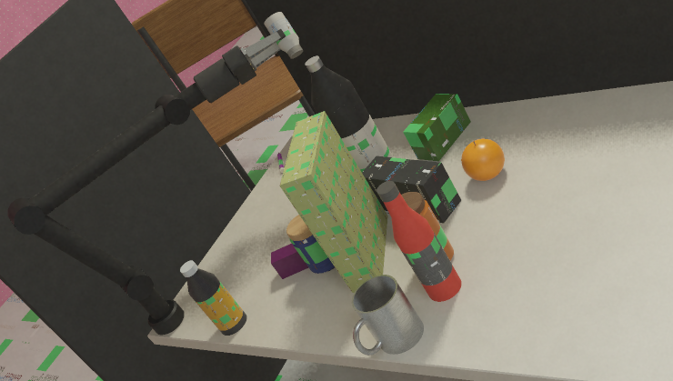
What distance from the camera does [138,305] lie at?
80.74 inches

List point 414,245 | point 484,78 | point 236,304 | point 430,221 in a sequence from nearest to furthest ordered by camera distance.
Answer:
point 414,245 → point 430,221 → point 236,304 → point 484,78

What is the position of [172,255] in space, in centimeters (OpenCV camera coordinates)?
(-43.6, 17.4, 214.2)

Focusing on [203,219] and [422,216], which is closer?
[422,216]

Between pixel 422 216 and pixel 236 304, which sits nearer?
pixel 422 216

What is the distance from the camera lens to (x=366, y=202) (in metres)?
1.489

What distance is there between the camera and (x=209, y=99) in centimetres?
162.2

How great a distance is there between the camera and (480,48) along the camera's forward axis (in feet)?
5.699

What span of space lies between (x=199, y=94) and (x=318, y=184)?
435 mm

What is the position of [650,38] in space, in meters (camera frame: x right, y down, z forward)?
(0.601, -0.290, 1.539)

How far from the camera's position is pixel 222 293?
149.7 centimetres

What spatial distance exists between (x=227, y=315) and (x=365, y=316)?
36.6 cm

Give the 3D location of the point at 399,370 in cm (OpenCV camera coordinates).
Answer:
(10.1, 28.8, 128.6)

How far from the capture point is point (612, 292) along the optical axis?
3.834ft

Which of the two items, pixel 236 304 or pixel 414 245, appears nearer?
pixel 414 245

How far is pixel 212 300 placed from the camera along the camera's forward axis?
1.484 m

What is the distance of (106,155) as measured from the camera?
60.26 inches

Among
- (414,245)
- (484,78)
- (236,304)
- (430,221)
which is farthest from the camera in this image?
(484,78)

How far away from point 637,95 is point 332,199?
61.4 cm

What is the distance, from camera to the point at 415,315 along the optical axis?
1280 mm

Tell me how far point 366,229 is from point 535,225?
0.295 meters

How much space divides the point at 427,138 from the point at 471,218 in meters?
0.229

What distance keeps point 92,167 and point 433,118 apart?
2.196 feet
